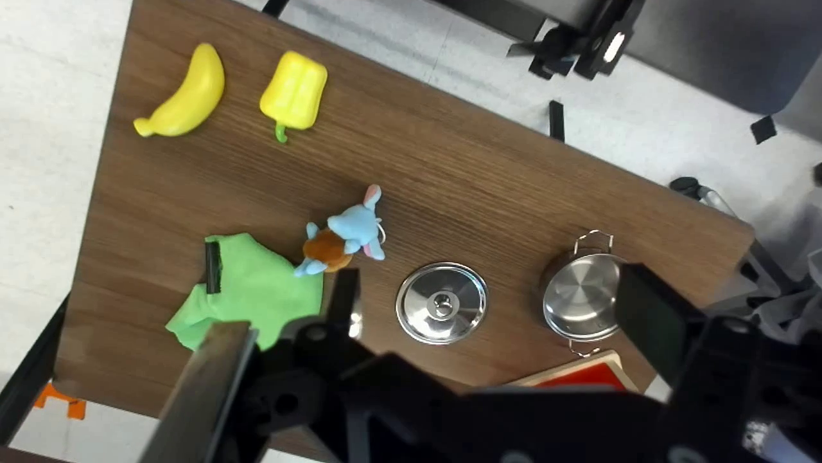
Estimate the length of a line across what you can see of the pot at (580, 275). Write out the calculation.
True span ≈ 10.1 cm
Opposite edges: (550, 327), (624, 261)
Span in the image = √((624 − 550)² + (327 − 261)²) = 99 px
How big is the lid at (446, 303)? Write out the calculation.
True span ≈ 9.5 cm
Opposite edges: (395, 303), (485, 303)
Span in the image = 485 − 395 = 90 px
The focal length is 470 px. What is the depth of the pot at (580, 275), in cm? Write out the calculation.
Depth = focal length × true span ÷ span in the image = 470 × 10.1 ÷ 99 = 47.9 cm
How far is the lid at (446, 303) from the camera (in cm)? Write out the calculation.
Depth = focal length × true span ÷ span in the image = 470 × 9.5 ÷ 90 = 49.6 cm
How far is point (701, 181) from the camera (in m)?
1.207
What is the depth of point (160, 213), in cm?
46.9
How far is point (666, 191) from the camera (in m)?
0.477
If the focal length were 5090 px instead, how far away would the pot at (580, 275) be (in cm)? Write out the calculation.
Depth = focal length × true span ÷ span in the image = 5090 × 10.1 ÷ 99 = 519.3 cm
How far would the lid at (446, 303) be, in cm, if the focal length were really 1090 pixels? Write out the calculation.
Depth = focal length × true span ÷ span in the image = 1090 × 9.5 ÷ 90 = 115.1 cm
